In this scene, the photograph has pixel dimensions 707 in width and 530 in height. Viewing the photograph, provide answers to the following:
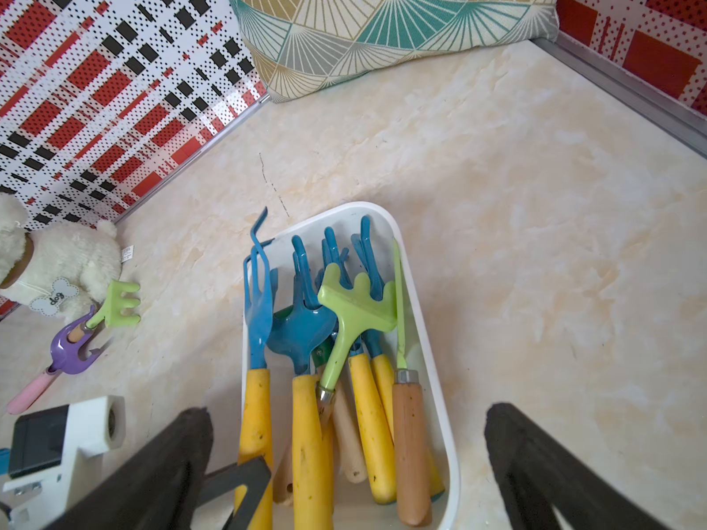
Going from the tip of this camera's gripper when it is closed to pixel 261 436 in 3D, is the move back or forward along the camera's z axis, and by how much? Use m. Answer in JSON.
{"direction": "forward", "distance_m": 0.110}

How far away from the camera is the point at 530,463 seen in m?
0.080

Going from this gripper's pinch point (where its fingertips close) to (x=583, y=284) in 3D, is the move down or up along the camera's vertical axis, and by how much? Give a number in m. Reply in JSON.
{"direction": "up", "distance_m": 0.035}

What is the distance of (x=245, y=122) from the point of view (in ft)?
1.720

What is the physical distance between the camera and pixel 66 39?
0.412m

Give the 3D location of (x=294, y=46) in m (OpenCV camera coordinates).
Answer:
(-0.075, -0.261, 0.373)

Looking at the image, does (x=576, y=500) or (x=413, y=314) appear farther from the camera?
(x=413, y=314)

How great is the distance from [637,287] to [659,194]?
3.04 inches

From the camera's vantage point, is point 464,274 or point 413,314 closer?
point 413,314

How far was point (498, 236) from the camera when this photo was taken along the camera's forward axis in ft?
0.925

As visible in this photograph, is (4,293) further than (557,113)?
Yes

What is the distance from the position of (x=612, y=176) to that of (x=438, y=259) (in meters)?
0.160

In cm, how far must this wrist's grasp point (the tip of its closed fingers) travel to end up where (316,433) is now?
13.6

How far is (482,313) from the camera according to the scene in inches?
10.41

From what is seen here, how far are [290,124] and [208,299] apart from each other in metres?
0.280

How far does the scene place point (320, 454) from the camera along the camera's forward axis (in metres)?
0.208

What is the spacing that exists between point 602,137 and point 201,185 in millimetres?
548

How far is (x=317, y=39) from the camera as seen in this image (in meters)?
0.356

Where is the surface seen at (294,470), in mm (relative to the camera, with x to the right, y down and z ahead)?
(-41, 130, 203)

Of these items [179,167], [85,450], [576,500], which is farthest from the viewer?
[179,167]

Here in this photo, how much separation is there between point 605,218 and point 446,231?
0.419 feet

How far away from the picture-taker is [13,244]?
39.8 cm

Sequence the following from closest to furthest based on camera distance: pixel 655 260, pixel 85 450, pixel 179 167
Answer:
pixel 85 450 → pixel 655 260 → pixel 179 167

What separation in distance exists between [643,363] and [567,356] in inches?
1.73

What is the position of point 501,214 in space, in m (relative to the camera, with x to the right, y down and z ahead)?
(0.141, -0.046, 0.288)

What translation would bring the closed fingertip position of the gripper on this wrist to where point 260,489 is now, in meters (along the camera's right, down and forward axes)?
(-0.057, 0.084, 0.094)

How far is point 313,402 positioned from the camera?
228 millimetres
